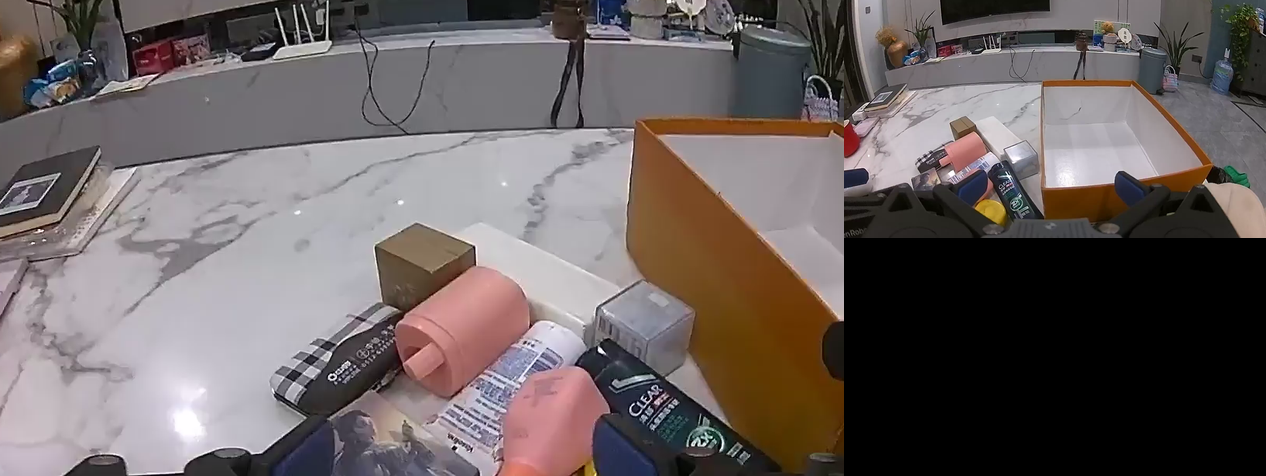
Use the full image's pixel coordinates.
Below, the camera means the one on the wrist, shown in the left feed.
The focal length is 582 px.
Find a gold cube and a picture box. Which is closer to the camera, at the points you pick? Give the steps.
Gold cube: pixel (426, 263), depth ≈ 38.0 cm
Picture box: pixel (403, 469), depth ≈ 28.5 cm
Comparison: 28.5 < 38.0
Closer: picture box
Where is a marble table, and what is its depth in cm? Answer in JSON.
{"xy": [244, 236], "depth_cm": 54.9}
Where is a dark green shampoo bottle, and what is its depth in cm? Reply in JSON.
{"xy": [670, 411], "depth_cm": 29.5}
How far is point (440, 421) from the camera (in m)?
0.332
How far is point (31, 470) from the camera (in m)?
0.248
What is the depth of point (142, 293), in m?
0.477
